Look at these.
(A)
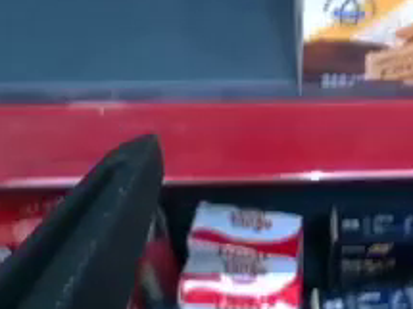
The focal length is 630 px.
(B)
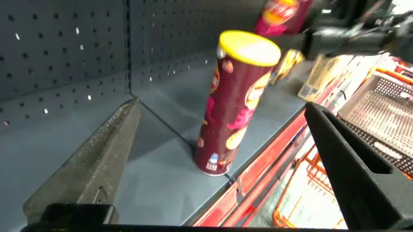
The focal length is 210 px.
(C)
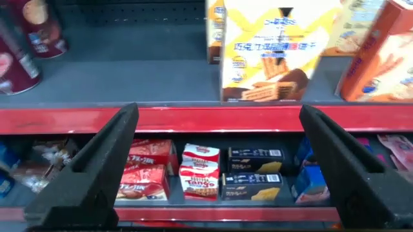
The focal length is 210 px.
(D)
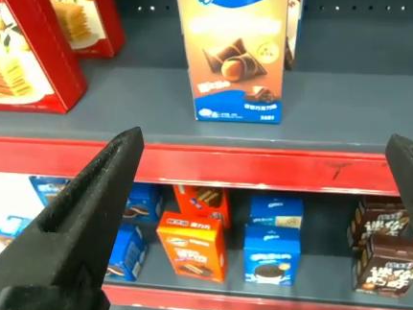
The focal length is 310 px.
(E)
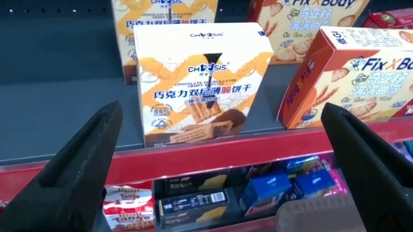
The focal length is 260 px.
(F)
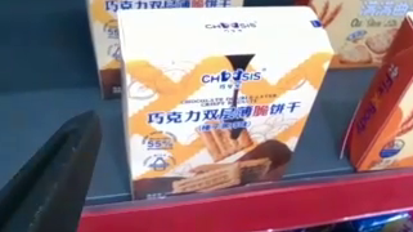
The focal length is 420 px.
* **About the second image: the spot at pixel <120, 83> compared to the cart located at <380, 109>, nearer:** The spot at pixel <120, 83>
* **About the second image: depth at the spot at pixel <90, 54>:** 14.1 in
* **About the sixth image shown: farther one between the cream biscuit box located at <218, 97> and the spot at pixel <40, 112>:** The spot at pixel <40, 112>
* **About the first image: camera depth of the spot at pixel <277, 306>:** 21.0 in
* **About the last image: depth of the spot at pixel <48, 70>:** 16.1 in
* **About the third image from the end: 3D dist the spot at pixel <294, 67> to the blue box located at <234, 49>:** 5.9 in
